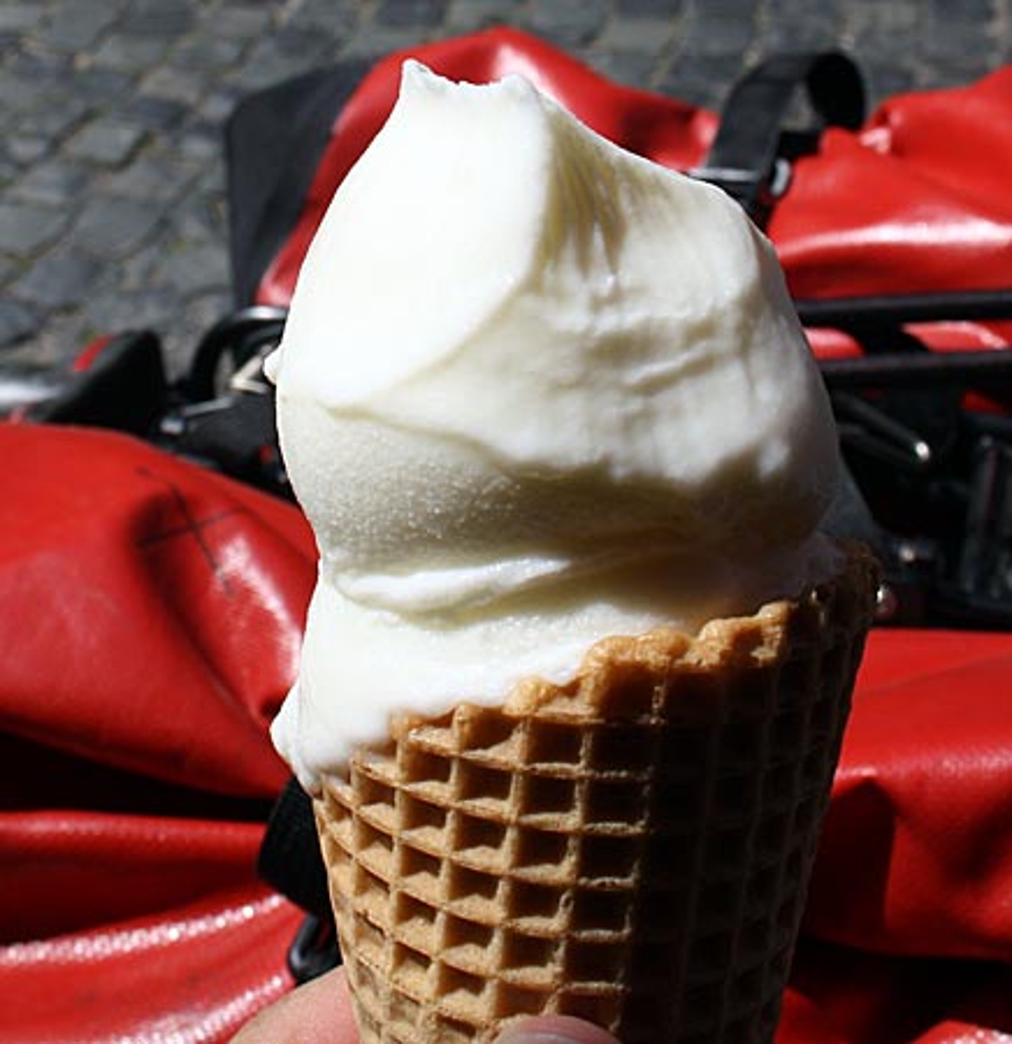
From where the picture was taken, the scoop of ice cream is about 285 millimeters away.
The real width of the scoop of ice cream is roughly 69 millimeters.
